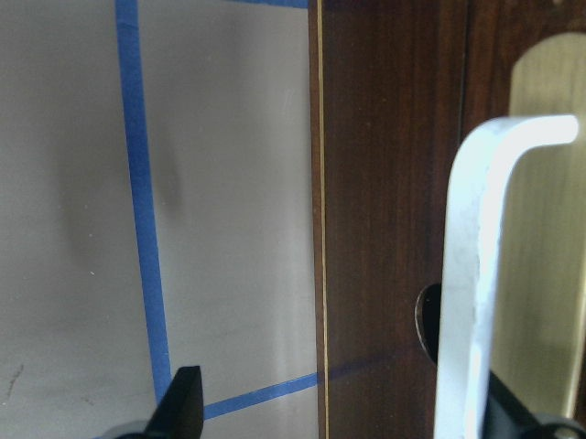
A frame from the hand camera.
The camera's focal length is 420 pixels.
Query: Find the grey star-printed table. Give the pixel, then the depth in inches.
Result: not visible
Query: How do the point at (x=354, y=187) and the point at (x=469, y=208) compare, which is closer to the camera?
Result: point at (x=469, y=208)
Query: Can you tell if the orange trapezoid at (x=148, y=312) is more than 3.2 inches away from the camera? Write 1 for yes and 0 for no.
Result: not in frame
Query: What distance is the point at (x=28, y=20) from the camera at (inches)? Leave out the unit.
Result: 7.3
